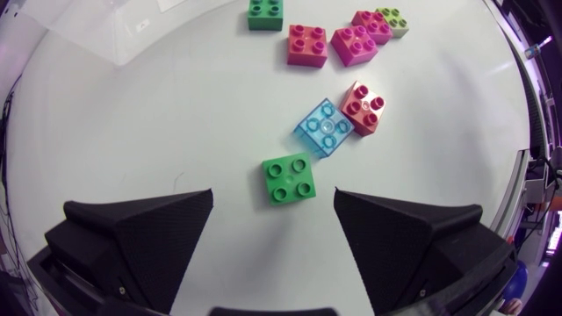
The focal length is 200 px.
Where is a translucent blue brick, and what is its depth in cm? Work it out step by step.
Pixel: (325, 128)
Edge pixels: (309, 114), (339, 144)
Span in pixels = sqrt((339 - 309)^2 + (144 - 114)^2) = 42 px
Actual span ≈ 3.1 cm
Distance = focal length * actual span / span in pixels = 200 * 3.1 / 42 = 14.8 cm
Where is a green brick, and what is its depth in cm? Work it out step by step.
Pixel: (287, 171)
Edge pixels: (266, 183), (311, 174)
Span in pixels = sqrt((311 - 266)^2 + (183 - 174)^2) = 46 px
Actual span ≈ 3.2 cm
Distance = focal length * actual span / span in pixels = 200 * 3.2 / 46 = 13.9 cm
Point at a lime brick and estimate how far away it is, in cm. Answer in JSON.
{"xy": [395, 20], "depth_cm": 15.3}
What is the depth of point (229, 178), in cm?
15.0
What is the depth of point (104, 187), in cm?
14.5
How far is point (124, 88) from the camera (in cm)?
15.8
